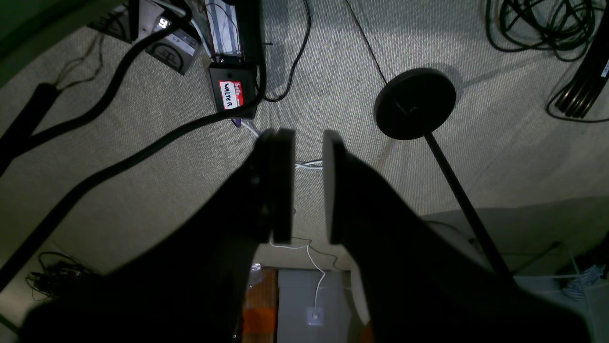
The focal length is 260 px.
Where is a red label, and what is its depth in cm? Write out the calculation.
Pixel: (231, 93)
Edge pixels: (229, 81), (235, 108)
Span in pixels = sqrt((235 - 229)^2 + (108 - 81)^2) = 28 px
Physical span ≈ 6.4 cm
Depth = focal length * physical span / span in pixels = 260 * 6.4 / 28 = 59.4 cm
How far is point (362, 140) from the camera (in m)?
0.830
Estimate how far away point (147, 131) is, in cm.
78.6
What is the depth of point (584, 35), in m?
0.620
